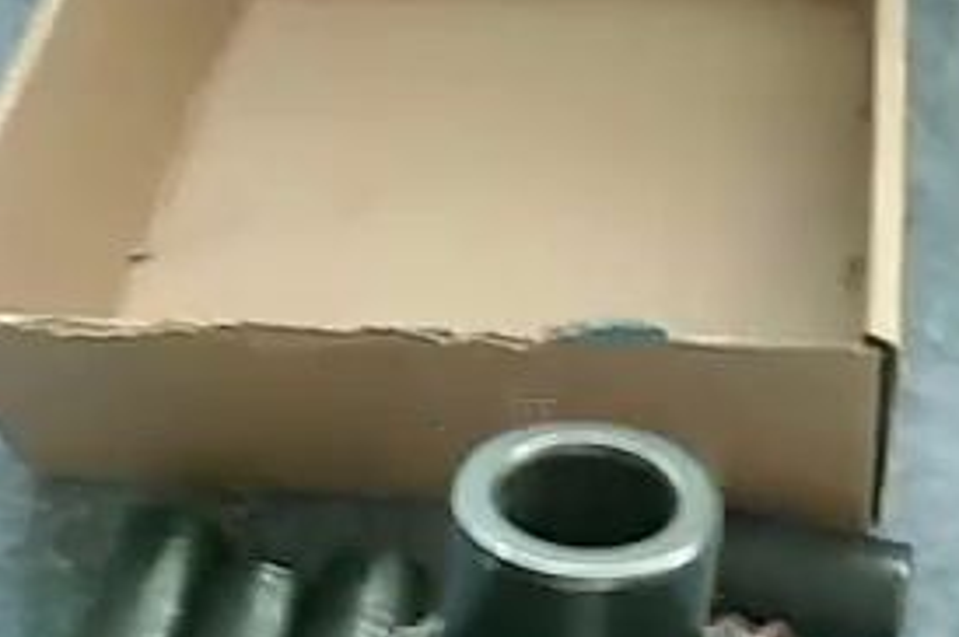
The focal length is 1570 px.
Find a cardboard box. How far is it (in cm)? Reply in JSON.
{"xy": [453, 96], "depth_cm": 33.4}
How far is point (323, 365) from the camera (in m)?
0.239
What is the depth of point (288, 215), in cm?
31.7
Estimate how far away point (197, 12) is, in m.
0.336
